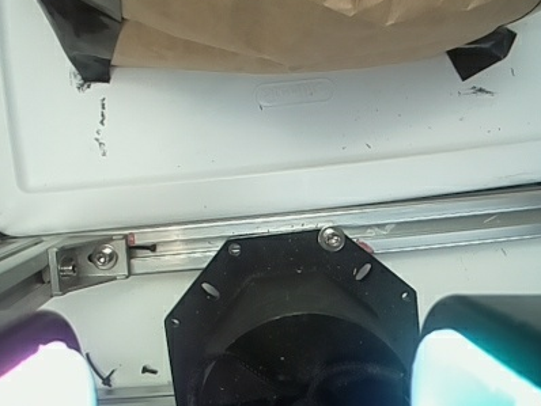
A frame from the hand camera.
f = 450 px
What distance is there between the spot at 16,56 and the spot at 86,315? Answer in a sentence. -> The 3D distance between the spot at 16,56 and the spot at 86,315 comes to 16.5 centimeters.
From this vantage point, how far off is the spot at 302,133? Answer in a sentence. -> In this image, the depth of the spot at 302,133 is roughly 27.4 centimeters.
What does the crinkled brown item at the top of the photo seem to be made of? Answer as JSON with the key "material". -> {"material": "paper"}
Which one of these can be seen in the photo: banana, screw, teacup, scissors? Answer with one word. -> Screw
Roughly how far is the spot at 302,133 from the spot at 441,84 in the actual scene? Answer in a sentence. -> The Euclidean distance from the spot at 302,133 to the spot at 441,84 measures 9.3 centimeters.
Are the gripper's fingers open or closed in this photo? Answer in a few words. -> Open, spread apart
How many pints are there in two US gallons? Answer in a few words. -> Sixteen pints
What is the depth value of the spot at 181,190? Answer in a sentence. -> The estimated depth of the spot at 181,190 from the camera is 26.7 centimeters.
